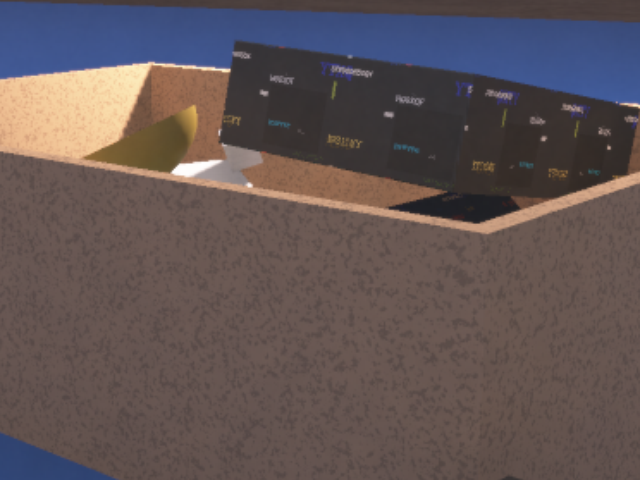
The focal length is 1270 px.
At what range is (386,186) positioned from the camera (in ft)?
3.33

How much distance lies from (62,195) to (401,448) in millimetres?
235

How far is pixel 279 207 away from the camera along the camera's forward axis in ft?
1.88

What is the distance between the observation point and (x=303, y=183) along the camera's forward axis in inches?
42.02

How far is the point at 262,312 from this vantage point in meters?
0.59

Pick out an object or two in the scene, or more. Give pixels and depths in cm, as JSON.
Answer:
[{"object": "box", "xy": [424, 124], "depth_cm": 67.3}]

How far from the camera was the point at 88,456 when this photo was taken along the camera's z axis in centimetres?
69.1

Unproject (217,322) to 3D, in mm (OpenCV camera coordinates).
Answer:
(-49, 40, 609)

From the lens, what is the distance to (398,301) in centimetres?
53.9

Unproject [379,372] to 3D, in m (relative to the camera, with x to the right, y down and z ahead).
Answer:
(0.026, 0.057, 0.553)

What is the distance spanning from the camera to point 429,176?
671 millimetres

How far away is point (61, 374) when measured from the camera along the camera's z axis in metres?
0.69
